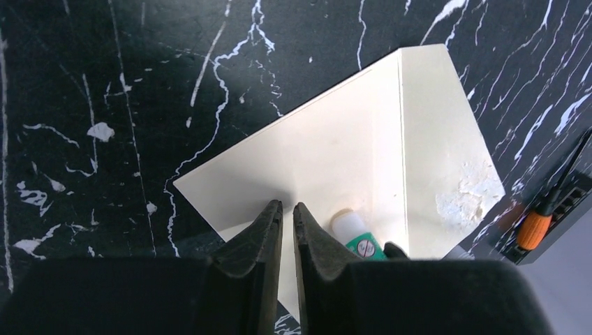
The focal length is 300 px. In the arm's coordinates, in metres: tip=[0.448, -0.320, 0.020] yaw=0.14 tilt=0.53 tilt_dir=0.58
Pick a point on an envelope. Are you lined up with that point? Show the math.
Envelope: pixel (349, 139)
Where the gripper would land: (283, 203)
Error right in the image ≈ 0.037 m
Error up in the image ≈ 0.027 m
Image right, in the arm's axes = (cos(yaw), sin(yaw)) = (cos(0.14), sin(0.14)) = (0.990, 0.140)
Image up, in the arm's axes = (-sin(yaw), cos(yaw)) = (-0.140, 0.990)
Move = error right · image right + error up · image up = 0.037 · (0.990, 0.140) + 0.027 · (-0.140, 0.990) = (0.033, 0.032) m
Target = tip + move = (0.448, -0.320) + (0.033, 0.032) = (0.481, -0.288) m
Length of the move = √(0.033² + 0.032²) = 0.046 m
Lined up (within 0.02 m)? 0.046 ≥ 0.02, so no
